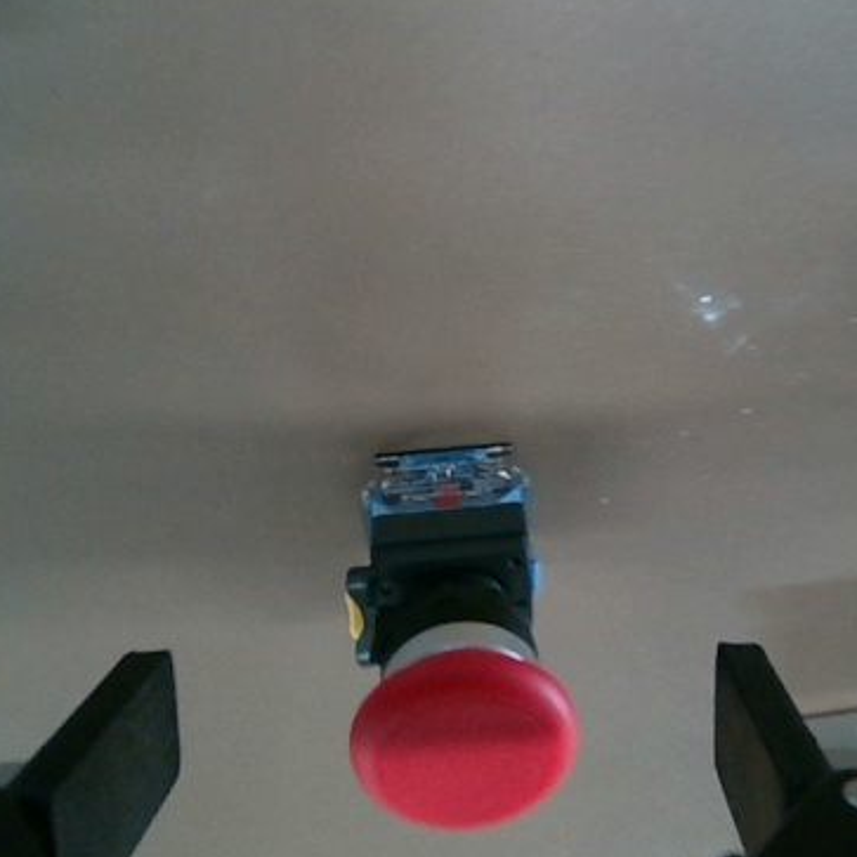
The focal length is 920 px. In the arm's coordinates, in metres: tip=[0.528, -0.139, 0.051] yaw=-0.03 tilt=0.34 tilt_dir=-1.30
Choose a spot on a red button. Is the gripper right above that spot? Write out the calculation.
Red button: at (461, 737)
Where the gripper would land: (450, 667)
Gap right in the picture ≈ 0.000 m
Gap up in the picture ≈ -0.003 m
Picture right, in the arm's axes = (cos(yaw), sin(yaw)) = (cos(-0.03), sin(-0.03)) = (1.000, -0.030)
Picture up, in the arm's axes = (-sin(yaw), cos(yaw)) = (0.030, 1.000)
Move = gap right · picture right + gap up · picture up = 0.000 · (1.000, -0.030) + (-0.003) · (0.030, 1.000) = (0.000, -0.003) m
New position = tip + move = (0.528, -0.139) + (0.000, -0.003) = (0.528, -0.142) m
Distance to move = √(0.000² + (-0.003)²) = 0.003 m
Lined up (within 0.02 m)? 0.003 < 0.02, so yes
